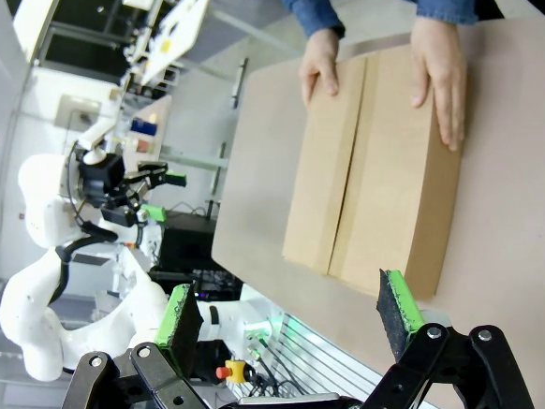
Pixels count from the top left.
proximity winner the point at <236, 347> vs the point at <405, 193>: the point at <405, 193>
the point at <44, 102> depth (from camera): 437 cm
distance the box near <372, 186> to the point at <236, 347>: 70 cm
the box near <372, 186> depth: 45 cm
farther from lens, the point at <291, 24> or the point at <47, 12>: the point at <47, 12>
